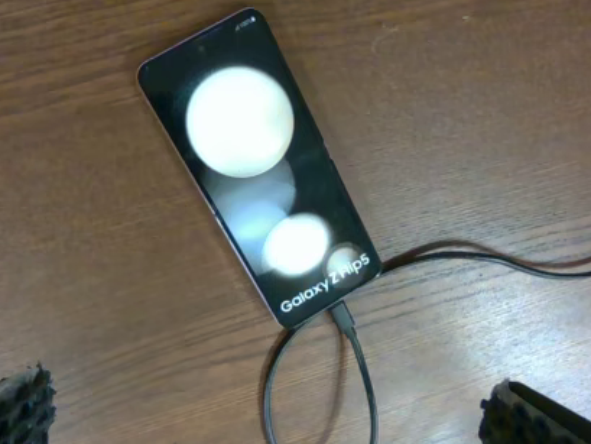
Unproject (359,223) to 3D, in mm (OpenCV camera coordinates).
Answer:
(36, 1, 271)

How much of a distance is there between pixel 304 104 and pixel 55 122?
0.125 meters

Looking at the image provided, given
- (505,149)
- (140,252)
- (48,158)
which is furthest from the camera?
(505,149)

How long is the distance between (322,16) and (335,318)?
172 mm

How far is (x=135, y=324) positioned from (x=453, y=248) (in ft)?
0.660

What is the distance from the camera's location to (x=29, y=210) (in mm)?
234

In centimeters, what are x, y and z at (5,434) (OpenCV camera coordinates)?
(-5.0, 3.7, 7.7)

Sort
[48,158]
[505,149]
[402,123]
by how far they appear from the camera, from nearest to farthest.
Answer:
1. [48,158]
2. [402,123]
3. [505,149]

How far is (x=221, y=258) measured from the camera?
266 mm

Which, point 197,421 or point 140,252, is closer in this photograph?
point 140,252

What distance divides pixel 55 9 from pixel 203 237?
132 millimetres

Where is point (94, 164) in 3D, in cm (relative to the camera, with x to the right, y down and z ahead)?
(-10.3, -3.0, 23.7)

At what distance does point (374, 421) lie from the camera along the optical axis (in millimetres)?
314

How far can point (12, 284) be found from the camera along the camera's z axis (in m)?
0.239

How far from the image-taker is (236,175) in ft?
0.812

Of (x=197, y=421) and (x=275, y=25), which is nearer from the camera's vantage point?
(x=275, y=25)

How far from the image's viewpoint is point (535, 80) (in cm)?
29.3

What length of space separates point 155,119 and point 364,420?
0.236 metres

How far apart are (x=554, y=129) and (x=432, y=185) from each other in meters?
0.090

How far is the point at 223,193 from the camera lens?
0.248 meters

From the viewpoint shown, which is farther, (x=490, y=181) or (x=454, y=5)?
(x=490, y=181)

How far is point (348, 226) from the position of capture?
27.0cm

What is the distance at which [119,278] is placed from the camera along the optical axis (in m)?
0.253
